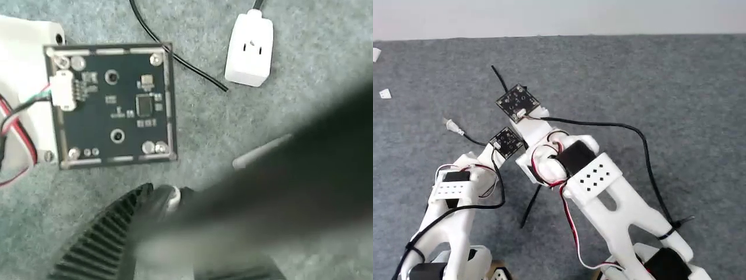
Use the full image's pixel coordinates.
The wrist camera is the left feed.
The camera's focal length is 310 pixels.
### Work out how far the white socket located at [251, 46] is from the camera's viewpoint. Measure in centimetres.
Approx. 22.8 centimetres

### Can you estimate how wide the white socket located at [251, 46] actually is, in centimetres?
Approx. 3.2 centimetres

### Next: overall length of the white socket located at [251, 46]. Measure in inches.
Approx. 2.4 inches

